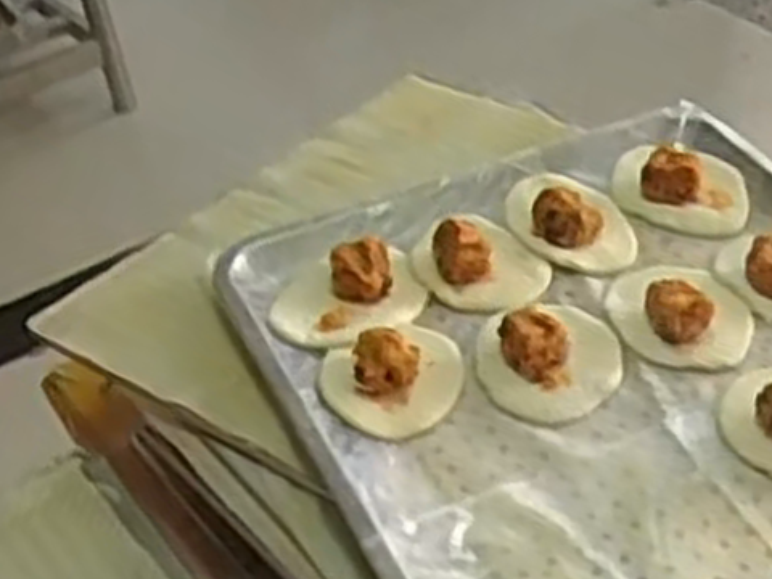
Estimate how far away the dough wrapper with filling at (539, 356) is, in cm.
78.1
